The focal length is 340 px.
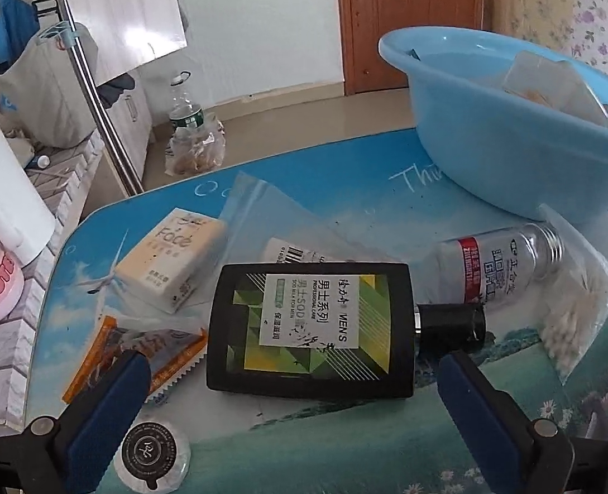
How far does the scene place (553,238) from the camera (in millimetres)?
153

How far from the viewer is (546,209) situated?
0.17 meters

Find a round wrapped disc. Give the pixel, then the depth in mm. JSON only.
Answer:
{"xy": [152, 456], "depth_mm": 119}

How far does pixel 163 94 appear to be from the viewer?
1412 mm

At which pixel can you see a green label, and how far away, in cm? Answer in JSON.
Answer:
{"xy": [310, 327], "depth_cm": 14.1}

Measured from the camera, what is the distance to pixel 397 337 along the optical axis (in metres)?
0.13

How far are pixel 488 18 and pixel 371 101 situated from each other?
93.3 cm

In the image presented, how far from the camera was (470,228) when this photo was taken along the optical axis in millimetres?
208

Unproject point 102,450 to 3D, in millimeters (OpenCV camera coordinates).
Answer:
(-52, 53, 67)

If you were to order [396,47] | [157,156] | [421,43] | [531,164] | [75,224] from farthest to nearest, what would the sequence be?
[157,156], [75,224], [421,43], [396,47], [531,164]

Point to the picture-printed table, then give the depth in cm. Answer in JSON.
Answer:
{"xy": [346, 467], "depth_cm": 11.9}

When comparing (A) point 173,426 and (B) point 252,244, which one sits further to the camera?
(B) point 252,244

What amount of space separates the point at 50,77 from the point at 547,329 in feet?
2.90

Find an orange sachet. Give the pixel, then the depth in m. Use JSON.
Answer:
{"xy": [140, 339], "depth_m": 0.145}

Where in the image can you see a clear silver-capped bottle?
(497, 266)

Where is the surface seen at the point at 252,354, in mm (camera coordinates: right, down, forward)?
(-21, 45, 138)

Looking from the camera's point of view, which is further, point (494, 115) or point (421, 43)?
point (421, 43)

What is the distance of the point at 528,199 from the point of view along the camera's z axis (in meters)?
0.19

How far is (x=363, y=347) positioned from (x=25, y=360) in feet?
1.44

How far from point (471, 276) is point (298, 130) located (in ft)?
4.62

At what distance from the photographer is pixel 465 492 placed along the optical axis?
0.10 metres

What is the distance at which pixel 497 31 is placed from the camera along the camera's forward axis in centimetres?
142.3

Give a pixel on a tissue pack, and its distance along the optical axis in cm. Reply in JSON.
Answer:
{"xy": [173, 260], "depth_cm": 18.2}
